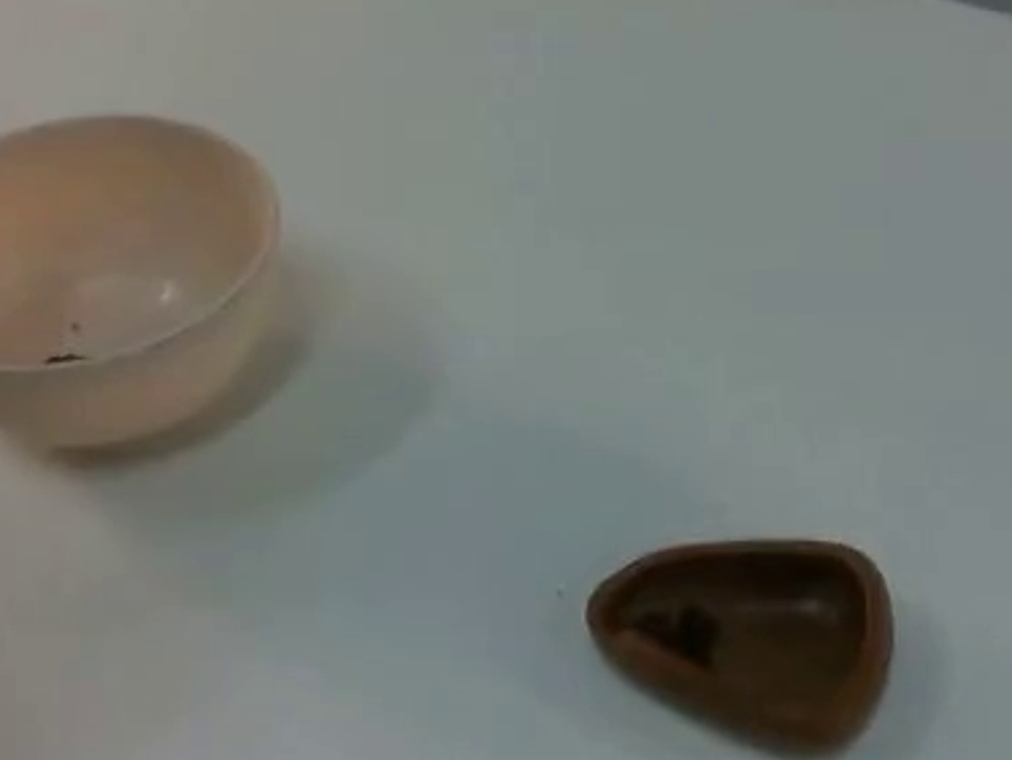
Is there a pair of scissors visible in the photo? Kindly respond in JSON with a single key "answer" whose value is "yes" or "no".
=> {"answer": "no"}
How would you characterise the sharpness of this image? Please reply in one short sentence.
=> The image is rather soft and blurry, with little fine detail.
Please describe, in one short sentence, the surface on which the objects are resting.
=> The objects are resting on a plain, smooth, whitish surface.
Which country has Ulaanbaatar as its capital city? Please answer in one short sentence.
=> Ulaanbaatar is the capital city of Mongolia.
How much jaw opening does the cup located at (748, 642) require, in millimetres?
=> 89
